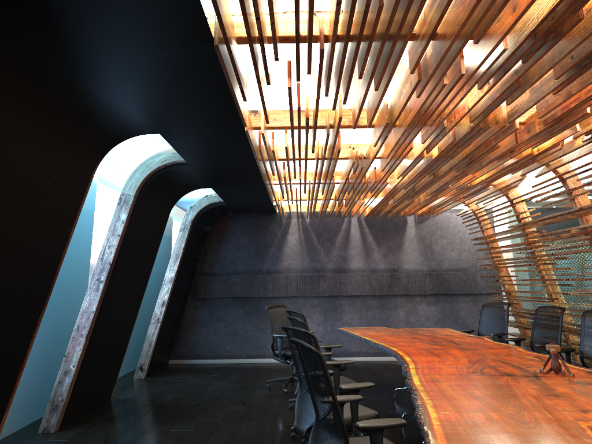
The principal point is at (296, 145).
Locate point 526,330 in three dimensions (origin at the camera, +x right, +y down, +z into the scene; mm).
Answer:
(4071, 3260, 8960)

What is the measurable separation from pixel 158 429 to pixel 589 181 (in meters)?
7.02

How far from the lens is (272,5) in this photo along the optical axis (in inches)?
101

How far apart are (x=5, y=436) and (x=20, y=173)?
3.57 m

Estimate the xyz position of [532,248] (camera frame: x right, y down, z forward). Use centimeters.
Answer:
(348, 151, 747)

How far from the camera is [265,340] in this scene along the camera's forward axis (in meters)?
10.5

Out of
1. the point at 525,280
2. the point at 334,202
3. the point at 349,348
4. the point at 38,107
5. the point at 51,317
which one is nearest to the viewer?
the point at 38,107

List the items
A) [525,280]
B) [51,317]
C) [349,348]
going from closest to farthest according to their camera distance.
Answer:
[51,317] → [525,280] → [349,348]

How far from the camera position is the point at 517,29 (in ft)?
9.91

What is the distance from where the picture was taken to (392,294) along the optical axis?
10700 millimetres

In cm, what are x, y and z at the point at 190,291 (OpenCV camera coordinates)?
(-224, 309, 1078)

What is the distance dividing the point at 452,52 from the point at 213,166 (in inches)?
158

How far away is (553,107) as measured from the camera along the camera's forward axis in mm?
4121

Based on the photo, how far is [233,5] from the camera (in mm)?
3755

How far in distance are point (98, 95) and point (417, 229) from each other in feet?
27.9

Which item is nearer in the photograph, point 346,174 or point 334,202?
point 346,174

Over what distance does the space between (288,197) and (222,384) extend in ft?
10.5

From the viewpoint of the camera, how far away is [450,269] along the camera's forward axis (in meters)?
10.8

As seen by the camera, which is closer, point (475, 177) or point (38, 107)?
point (38, 107)

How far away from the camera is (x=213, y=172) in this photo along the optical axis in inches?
271

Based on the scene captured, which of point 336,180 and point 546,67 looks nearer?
point 546,67

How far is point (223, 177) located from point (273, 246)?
420 centimetres

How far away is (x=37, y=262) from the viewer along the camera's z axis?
4.37 metres
